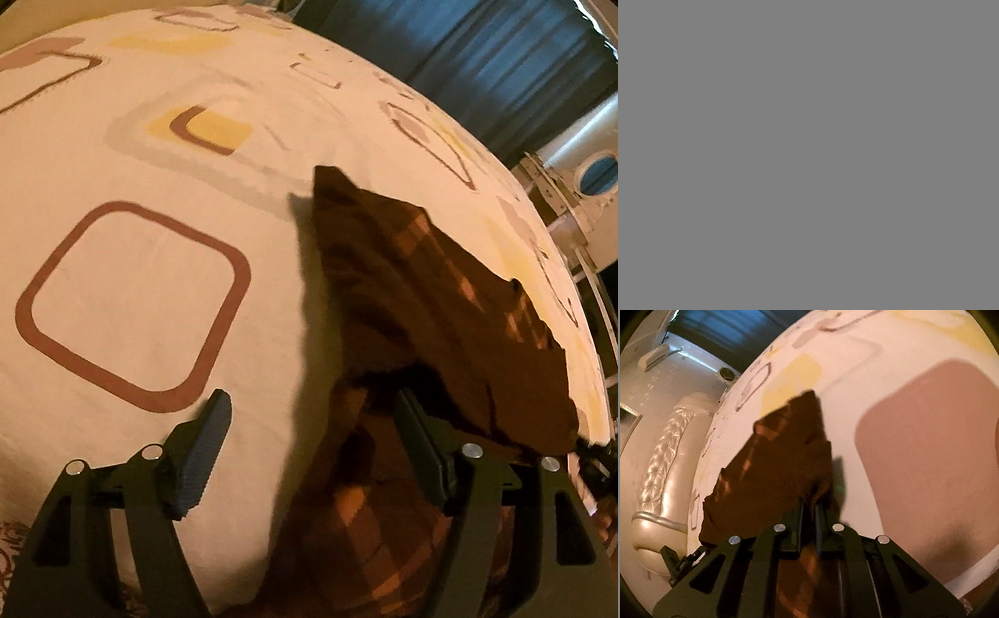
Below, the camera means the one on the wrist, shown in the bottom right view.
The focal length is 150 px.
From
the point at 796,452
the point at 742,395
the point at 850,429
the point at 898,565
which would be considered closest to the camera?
the point at 898,565

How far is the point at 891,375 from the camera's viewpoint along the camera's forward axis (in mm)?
124

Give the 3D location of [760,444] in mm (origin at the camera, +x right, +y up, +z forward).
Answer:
(-85, 33, 244)

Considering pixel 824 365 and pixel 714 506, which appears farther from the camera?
pixel 714 506

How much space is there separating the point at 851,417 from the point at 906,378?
80mm

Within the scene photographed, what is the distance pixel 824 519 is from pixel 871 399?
0.127 meters

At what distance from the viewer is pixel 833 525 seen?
0.077m

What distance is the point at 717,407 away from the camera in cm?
145.4

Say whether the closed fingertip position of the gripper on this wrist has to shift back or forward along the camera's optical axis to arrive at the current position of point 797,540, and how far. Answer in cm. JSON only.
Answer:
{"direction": "back", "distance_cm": 6.1}

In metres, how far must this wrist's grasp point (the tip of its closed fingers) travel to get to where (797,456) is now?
0.057

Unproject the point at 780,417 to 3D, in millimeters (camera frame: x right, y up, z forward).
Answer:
(-45, 73, 225)

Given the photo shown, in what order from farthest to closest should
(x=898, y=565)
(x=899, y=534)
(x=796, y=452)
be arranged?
1. (x=796, y=452)
2. (x=899, y=534)
3. (x=898, y=565)

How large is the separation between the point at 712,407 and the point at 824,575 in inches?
76.49

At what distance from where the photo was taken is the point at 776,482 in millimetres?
180

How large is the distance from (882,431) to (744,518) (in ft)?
0.718

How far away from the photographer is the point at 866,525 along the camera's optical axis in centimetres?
9.9

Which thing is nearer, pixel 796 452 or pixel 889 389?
pixel 889 389

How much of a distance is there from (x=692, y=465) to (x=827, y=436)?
1.340m

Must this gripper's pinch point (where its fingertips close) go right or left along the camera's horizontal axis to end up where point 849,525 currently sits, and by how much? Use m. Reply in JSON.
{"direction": "right", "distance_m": 0.031}

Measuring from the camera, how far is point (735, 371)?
221.1cm

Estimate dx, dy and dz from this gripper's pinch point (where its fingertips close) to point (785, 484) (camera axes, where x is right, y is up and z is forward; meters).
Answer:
(-0.028, 0.011, 0.038)

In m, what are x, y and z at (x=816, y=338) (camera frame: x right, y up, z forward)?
(0.022, 0.362, 0.308)

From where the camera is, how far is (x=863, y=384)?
148 millimetres

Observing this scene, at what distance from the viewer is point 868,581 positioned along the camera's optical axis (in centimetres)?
3.8

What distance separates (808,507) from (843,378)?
0.569ft

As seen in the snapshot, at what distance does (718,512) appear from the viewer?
0.275 m

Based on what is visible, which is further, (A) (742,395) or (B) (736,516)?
(A) (742,395)
